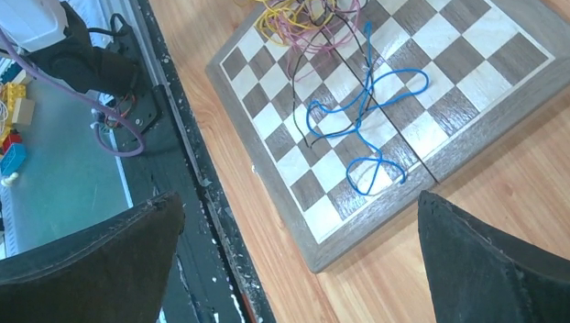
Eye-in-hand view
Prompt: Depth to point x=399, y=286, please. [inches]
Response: Around 13.4 inches

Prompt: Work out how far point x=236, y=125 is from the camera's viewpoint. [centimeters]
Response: Around 45.0 centimeters

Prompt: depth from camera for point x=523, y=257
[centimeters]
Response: Around 7.9 centimeters

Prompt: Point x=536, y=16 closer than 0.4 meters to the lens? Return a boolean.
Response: True

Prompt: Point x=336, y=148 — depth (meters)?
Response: Around 0.367 meters

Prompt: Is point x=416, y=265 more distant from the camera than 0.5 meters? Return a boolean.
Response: False

